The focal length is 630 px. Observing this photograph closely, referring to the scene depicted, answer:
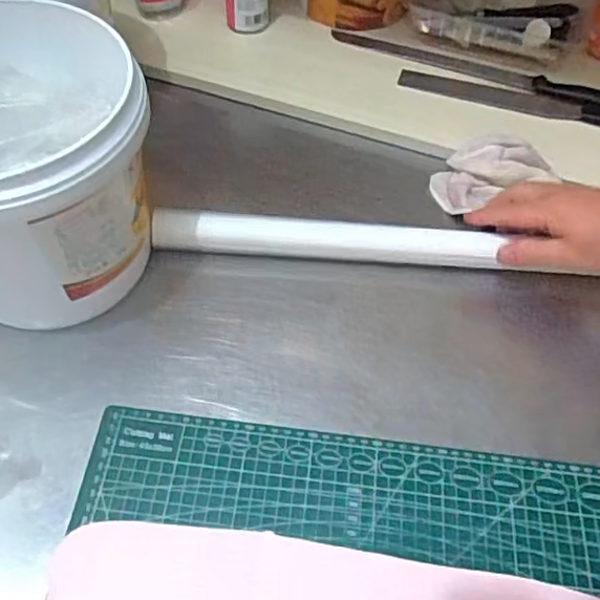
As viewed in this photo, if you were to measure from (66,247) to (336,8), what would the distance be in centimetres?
49.3

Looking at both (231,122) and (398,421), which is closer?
(398,421)

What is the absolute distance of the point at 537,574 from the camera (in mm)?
446

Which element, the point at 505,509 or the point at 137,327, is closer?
the point at 505,509

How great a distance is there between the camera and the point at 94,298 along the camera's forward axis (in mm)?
523

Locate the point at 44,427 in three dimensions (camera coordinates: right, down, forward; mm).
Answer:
(-200, 99, 497)

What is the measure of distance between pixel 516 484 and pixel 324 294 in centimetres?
22.5

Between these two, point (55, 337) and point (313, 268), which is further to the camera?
point (313, 268)

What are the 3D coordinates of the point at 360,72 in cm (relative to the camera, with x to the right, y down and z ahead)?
(6.9, -26.4, 72.7)

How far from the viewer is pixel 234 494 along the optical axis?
470 mm

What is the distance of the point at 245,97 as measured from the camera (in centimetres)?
70.8

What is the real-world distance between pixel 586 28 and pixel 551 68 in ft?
0.281

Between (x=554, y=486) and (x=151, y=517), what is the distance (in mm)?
297

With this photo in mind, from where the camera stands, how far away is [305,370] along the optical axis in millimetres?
530

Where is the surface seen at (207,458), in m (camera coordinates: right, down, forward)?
(-0.071, 0.120, 0.485)

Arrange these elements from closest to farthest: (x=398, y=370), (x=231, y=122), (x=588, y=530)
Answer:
(x=588, y=530), (x=398, y=370), (x=231, y=122)

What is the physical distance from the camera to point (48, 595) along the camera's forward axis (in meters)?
0.424

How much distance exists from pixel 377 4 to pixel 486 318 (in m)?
0.432

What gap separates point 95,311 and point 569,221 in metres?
0.396

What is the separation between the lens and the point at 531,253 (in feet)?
1.746

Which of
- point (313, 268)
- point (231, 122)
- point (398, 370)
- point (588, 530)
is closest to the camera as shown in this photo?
point (588, 530)

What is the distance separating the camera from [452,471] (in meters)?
0.487

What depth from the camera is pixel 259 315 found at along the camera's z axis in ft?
1.831
